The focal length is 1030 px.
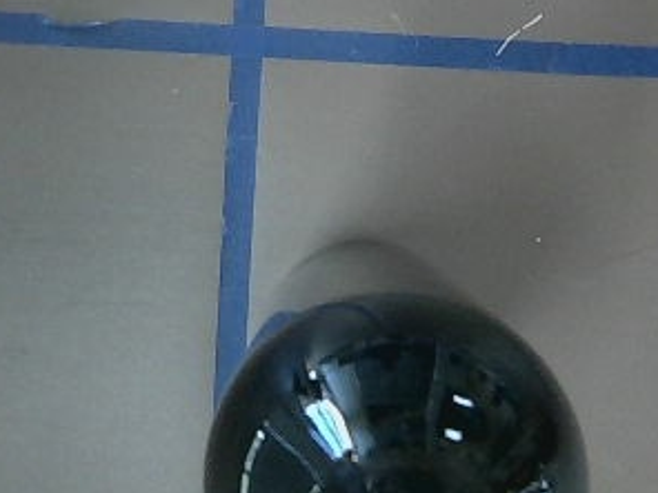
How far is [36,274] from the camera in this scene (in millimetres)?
338

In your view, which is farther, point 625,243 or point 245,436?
point 625,243

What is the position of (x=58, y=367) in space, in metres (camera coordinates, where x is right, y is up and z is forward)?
(-0.090, -0.040, 0.342)

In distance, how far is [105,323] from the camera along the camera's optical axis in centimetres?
34.0

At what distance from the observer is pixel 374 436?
0.575ft

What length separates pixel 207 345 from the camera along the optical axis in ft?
1.12

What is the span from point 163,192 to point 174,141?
17 millimetres

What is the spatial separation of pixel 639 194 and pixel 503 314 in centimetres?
5.9

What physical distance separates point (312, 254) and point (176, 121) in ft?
0.20

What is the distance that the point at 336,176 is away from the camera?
1.099 feet

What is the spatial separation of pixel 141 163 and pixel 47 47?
0.154ft

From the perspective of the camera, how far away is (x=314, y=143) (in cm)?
33.4

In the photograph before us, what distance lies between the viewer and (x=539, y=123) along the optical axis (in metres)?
0.33

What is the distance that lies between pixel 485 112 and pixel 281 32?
0.07 m

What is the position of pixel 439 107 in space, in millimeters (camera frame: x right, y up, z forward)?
(36, 45, 333)

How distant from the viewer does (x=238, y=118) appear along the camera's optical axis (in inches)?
13.12

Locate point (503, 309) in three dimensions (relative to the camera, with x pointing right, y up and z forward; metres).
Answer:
(0.058, -0.021, 0.339)

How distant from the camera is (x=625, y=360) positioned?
34.1cm

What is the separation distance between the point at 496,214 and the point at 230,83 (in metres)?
0.10

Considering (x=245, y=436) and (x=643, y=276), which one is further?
(x=643, y=276)
